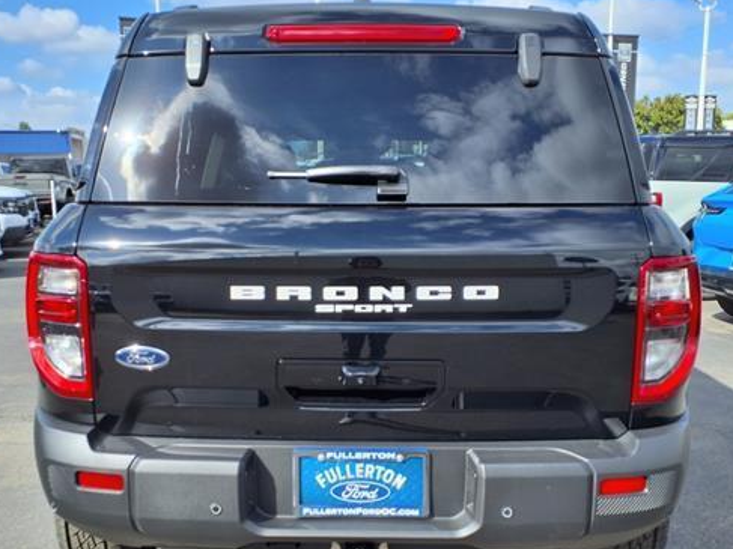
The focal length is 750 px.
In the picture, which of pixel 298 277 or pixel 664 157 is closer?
pixel 298 277

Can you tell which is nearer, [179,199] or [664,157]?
[179,199]

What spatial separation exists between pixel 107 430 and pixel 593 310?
4.78ft

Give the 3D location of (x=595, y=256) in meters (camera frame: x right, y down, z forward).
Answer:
(0.64, -0.05, 2.14)

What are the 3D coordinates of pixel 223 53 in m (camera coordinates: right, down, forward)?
(-0.45, -0.70, 2.38)

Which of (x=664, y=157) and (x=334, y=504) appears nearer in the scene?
(x=334, y=504)

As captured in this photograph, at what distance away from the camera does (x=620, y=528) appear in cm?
219

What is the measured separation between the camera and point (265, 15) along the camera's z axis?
2459 millimetres

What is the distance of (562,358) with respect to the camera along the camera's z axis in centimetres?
214

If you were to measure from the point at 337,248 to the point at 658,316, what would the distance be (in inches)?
37.0

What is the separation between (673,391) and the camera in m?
2.24

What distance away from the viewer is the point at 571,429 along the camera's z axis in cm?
219

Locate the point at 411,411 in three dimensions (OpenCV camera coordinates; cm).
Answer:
(13, 39, 215)

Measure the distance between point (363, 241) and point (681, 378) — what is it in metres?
1.03

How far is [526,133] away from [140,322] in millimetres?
1277

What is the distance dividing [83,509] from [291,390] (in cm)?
72

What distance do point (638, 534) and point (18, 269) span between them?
12.0 metres

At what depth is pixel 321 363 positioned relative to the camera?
2122mm

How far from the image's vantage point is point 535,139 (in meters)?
2.31

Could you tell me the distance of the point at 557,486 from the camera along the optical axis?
2.11 metres

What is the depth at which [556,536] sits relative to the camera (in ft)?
7.07
